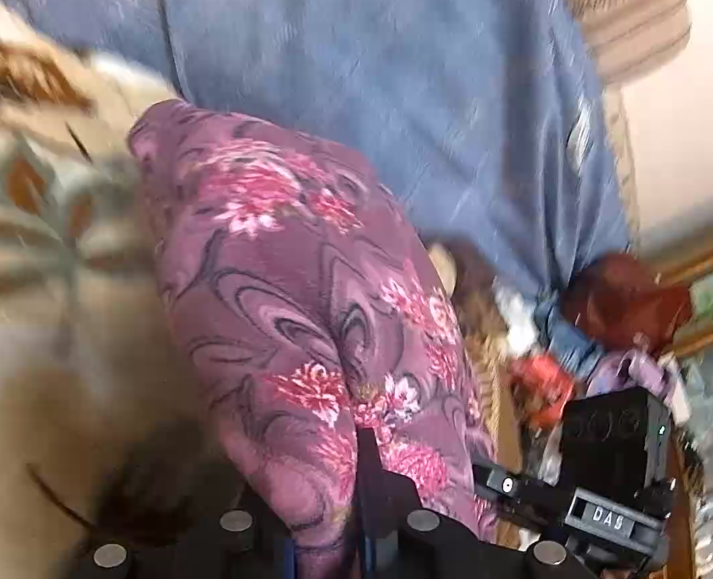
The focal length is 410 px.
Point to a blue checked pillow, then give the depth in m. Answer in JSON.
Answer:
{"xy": [350, 42], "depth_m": 0.345}

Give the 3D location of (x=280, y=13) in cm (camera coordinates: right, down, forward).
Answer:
(-6.0, -24.2, 29.7)

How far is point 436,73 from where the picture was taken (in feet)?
1.344

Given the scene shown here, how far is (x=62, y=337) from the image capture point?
6.21 inches

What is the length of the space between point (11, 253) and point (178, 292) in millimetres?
133

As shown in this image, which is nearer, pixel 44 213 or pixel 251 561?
pixel 251 561

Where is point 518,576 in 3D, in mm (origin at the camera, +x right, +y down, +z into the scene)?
(35, 58, 65)

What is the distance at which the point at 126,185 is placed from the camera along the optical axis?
0.230 metres

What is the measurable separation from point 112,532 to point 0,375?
0.085 meters

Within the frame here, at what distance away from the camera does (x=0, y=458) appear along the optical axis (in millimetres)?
108

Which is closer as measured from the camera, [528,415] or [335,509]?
[335,509]

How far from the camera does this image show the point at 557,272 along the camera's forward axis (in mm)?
794

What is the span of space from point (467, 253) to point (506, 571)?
538mm

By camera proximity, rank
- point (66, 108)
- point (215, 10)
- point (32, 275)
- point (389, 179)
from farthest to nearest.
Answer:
1. point (389, 179)
2. point (215, 10)
3. point (66, 108)
4. point (32, 275)

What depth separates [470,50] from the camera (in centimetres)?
40.4

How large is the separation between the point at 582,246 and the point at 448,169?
45.6 centimetres

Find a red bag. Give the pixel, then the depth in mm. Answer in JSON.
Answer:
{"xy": [619, 304], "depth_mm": 709}

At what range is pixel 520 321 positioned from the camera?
68.0 centimetres

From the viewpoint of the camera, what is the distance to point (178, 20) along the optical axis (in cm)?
25.9
